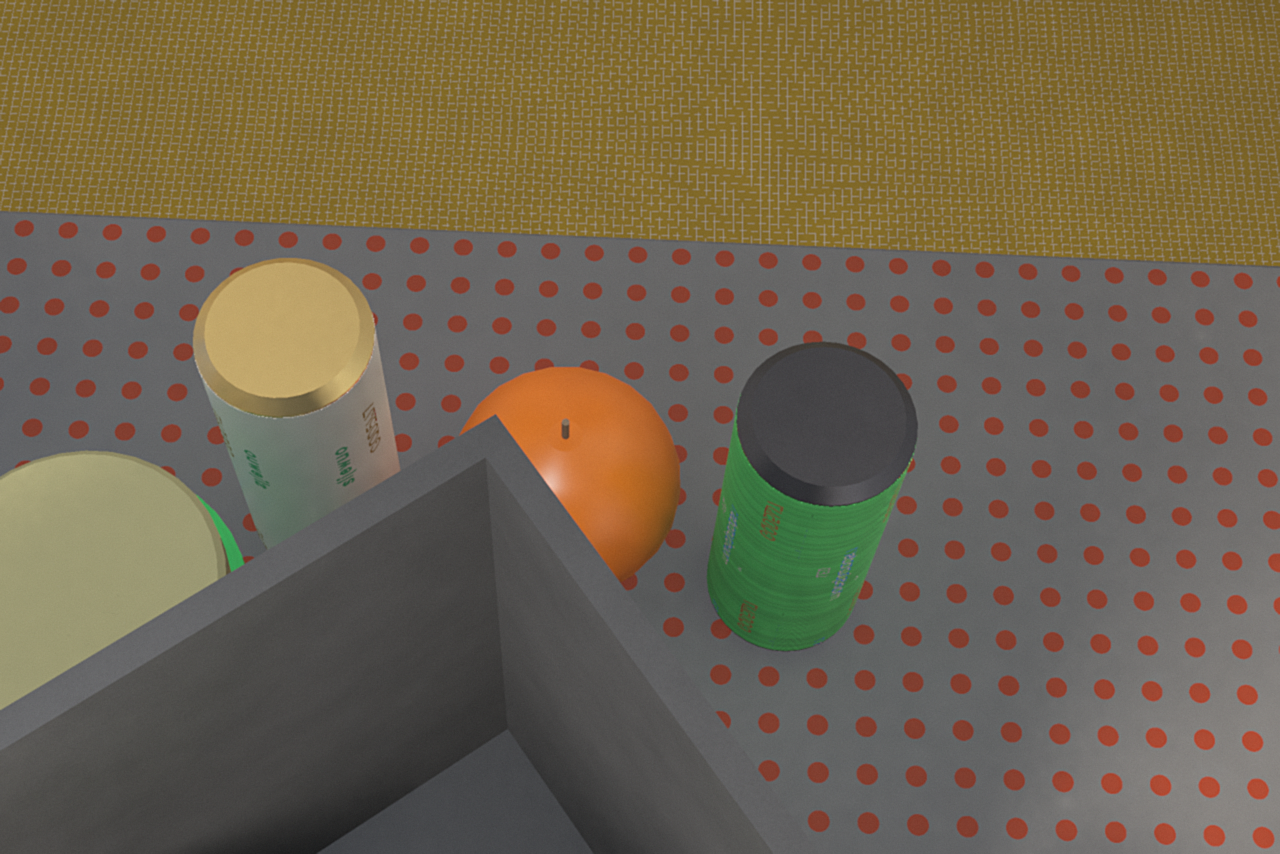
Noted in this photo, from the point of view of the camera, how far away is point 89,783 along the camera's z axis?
46.7 centimetres

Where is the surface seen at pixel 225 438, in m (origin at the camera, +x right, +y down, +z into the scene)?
(-0.128, 0.004, 0.598)

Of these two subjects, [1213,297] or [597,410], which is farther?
[1213,297]

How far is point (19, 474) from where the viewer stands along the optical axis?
533mm

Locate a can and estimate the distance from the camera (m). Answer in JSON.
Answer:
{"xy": [807, 492], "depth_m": 0.552}

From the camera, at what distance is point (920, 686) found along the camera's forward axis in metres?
0.667

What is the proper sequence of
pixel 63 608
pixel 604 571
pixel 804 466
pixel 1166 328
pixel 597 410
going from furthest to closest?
pixel 1166 328
pixel 597 410
pixel 804 466
pixel 63 608
pixel 604 571

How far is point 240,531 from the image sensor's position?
68.2 centimetres

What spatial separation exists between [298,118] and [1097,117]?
76.9 cm

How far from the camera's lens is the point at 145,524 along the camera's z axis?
0.528m

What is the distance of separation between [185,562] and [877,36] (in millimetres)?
1494

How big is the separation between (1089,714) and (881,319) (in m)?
0.166

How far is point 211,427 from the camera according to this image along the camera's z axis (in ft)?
2.294

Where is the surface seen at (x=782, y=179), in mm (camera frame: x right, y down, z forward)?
(135, -234, 1835)

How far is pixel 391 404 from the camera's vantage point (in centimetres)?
70.6

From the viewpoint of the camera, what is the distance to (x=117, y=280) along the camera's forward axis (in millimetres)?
724

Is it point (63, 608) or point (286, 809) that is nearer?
point (63, 608)

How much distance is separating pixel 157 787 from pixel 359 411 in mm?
134
